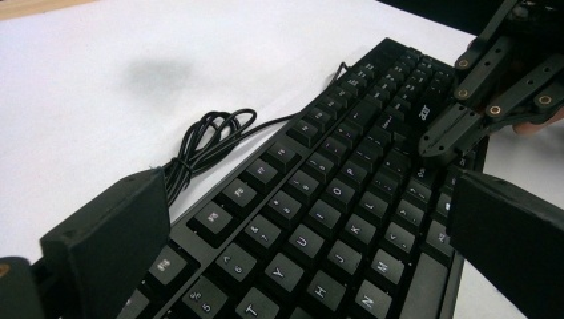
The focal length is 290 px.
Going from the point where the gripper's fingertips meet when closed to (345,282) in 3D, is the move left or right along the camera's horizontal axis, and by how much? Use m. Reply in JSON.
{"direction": "right", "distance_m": 0.019}

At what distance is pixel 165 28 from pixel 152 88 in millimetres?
103

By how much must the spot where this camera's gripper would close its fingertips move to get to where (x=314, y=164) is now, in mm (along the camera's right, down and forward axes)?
(10, -5, 58)

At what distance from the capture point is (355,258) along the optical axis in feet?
0.450

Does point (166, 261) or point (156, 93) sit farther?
point (156, 93)

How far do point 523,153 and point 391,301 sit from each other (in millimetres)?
199

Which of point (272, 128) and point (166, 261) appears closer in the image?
point (166, 261)

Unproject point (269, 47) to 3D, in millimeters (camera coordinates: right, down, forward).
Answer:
(-13, -116, 297)

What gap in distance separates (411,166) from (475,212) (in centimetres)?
12.6

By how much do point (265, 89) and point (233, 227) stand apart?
0.472 feet

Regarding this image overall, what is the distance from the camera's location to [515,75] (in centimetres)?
18.6

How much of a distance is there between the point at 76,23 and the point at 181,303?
0.983 feet

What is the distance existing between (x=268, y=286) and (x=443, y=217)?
0.109 meters

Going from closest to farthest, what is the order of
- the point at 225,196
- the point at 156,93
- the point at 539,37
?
the point at 225,196, the point at 539,37, the point at 156,93

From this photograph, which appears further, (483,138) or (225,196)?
(483,138)

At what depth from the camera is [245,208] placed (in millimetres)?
144

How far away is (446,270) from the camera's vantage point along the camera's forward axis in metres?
0.143

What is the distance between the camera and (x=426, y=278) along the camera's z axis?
13.8cm

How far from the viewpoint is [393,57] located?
0.291 meters

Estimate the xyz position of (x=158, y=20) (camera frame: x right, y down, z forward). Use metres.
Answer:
(-0.131, -0.148, 0.305)

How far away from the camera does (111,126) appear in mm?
195

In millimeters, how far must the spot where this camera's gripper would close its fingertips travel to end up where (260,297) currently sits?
53

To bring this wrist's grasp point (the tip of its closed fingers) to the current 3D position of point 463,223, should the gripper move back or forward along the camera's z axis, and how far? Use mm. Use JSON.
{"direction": "back", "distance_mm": 37}

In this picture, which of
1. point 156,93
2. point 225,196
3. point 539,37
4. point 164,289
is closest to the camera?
point 164,289

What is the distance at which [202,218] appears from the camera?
0.136 metres

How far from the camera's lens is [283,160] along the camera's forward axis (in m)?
0.169

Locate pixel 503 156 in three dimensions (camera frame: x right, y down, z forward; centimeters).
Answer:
(18.0, -0.3, 23.3)
